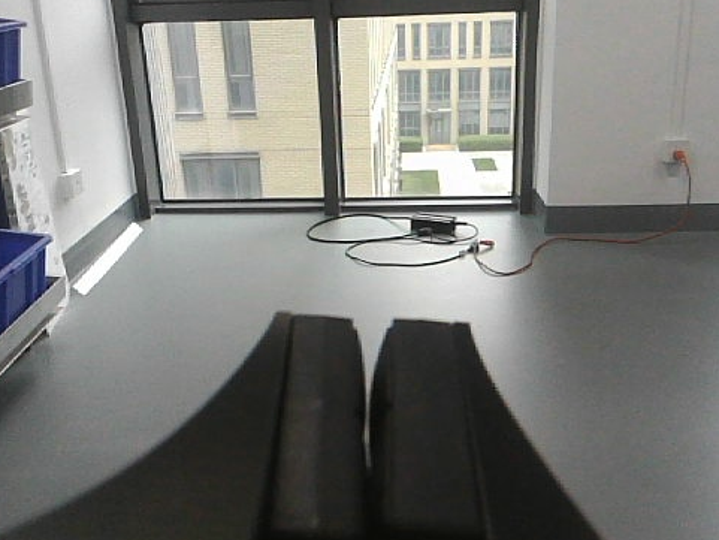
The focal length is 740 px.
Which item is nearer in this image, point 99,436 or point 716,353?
point 99,436

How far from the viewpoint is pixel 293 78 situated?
9.620ft

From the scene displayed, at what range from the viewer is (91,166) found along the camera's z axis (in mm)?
2625

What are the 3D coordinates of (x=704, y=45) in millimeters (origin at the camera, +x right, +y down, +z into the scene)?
(1199, -779, 2515)

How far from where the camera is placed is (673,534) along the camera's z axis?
1347 mm

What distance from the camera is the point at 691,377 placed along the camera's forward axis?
71.36 inches

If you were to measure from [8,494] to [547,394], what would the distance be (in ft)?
3.869

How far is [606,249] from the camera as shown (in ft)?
8.569

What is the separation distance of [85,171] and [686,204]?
2.174 meters

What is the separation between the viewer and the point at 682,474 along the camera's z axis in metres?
1.491

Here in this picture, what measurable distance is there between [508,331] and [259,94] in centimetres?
151.7

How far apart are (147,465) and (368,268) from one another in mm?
2427

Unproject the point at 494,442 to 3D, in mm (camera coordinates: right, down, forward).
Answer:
(16, 20, 90)

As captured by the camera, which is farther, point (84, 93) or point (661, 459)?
point (84, 93)

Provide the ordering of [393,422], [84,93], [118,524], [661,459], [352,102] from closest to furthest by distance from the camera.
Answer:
[118,524] → [393,422] → [661,459] → [84,93] → [352,102]

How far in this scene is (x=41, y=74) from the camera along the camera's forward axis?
89.44 inches

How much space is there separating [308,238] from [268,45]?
0.810 m

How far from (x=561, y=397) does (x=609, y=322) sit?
17.28 inches

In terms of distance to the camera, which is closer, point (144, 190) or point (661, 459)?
point (661, 459)

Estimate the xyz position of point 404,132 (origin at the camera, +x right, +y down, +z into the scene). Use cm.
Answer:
(18.8, -56.5, 296.9)

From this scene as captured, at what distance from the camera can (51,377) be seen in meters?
1.906

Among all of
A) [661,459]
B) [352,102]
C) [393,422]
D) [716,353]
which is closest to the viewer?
[393,422]

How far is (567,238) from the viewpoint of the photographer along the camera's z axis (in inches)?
106.99
